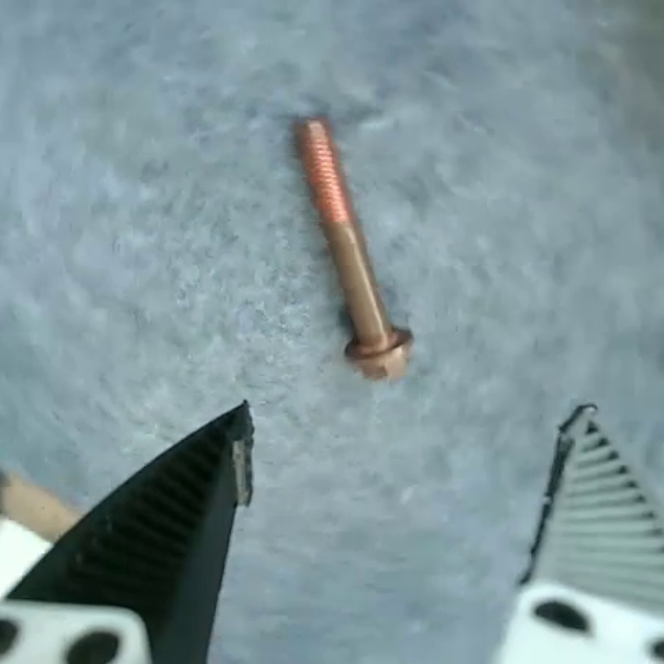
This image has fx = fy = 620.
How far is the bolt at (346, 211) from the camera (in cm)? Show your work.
True size ≈ 7.9 cm
Endpoints: (323, 117), (387, 378)
Size in the image = √((387 - 323)² + (378 - 117)²) = 269 px
Distance from the camera = focal length × true size / size in the image = 620 × 7.9 / 269 = 18.2 cm
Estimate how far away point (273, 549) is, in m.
0.23
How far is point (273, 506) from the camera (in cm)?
22.3
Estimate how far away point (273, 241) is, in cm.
17.9
